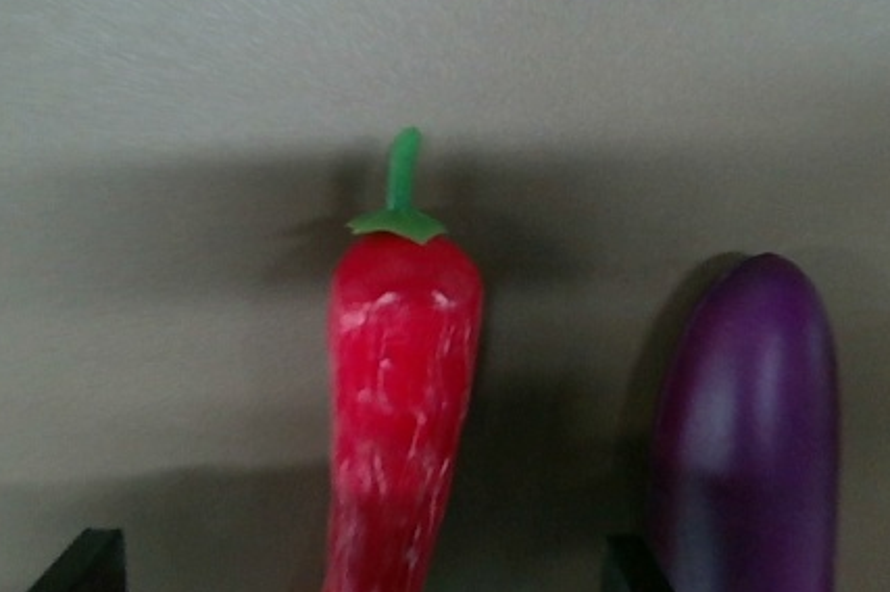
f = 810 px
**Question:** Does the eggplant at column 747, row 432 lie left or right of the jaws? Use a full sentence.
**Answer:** To grasp the eggplant at column 747, row 432, the jaws have to slide right.

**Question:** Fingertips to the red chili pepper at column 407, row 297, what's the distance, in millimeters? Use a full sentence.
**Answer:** The straight-line distance between the gripper tips and the red chili pepper at column 407, row 297 is 54 millimeters.

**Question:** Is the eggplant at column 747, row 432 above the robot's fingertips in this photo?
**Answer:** Yes.

